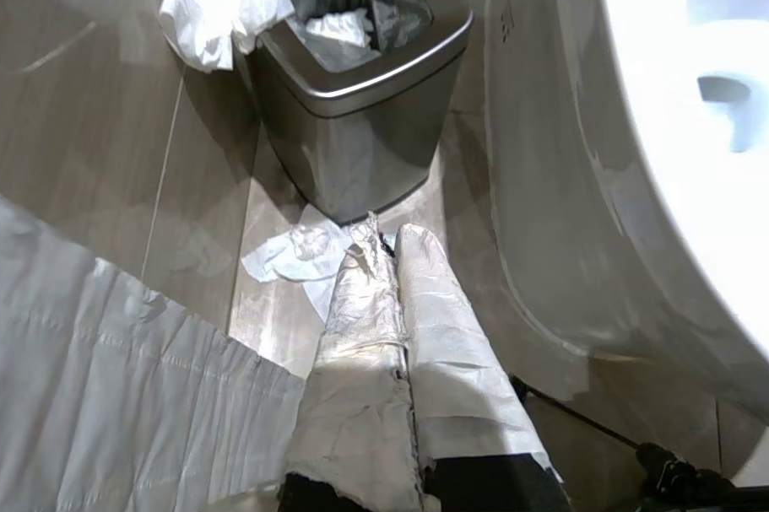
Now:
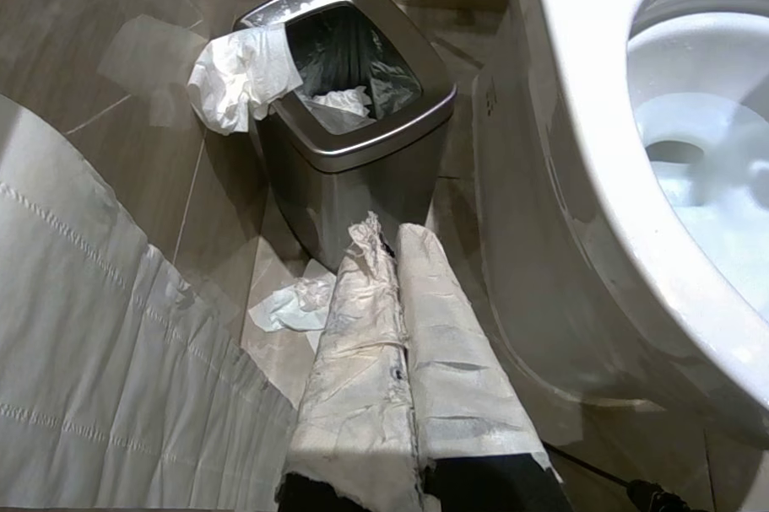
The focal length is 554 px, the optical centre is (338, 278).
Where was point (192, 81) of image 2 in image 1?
[164, 9]
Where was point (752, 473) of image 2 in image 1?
[760, 430]
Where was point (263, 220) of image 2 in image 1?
[255, 160]
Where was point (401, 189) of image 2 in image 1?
[406, 126]
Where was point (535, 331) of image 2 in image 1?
[546, 284]
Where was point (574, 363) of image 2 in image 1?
[587, 319]
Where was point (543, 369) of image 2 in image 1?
[552, 322]
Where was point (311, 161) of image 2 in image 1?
[304, 103]
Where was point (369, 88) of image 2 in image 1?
[371, 12]
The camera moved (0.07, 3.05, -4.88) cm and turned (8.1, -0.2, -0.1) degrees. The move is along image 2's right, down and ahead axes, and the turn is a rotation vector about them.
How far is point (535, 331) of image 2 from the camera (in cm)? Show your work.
In image 1: (546, 284)
Lens distortion: small
With the camera's turn undone = (546, 284) rotated by (-8.1, 0.2, 0.1) degrees = (551, 363)
Disparity in y = 363 − 331 = 32 px
Pixels from centre = 363 − 278 = 85 px
Depth = (focal length × move down − pixels from centre × move ahead) ÷ disparity = (554 × 3.05 − 85 × (-4.88)) ÷ 32 = (1689.7 − (-414.8)) ÷ 32 = 2104.5 ÷ 32 = 65.8 cm
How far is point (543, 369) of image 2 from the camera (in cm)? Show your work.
In image 1: (552, 322)
Lens distortion: small
With the camera's turn undone = (552, 322) rotated by (-8.1, 0.2, 0.1) degrees = (559, 403)
Disparity in y = 403 − 369 = 34 px
Pixels from centre = 403 − 278 = 125 px
Depth = (focal length × move down − pixels from centre × move ahead) ÷ disparity = (554 × 3.05 − 125 × (-4.88)) ÷ 34 = (1689.7 − (-610)) ÷ 34 = 2299.7 ÷ 34 = 67.6 cm
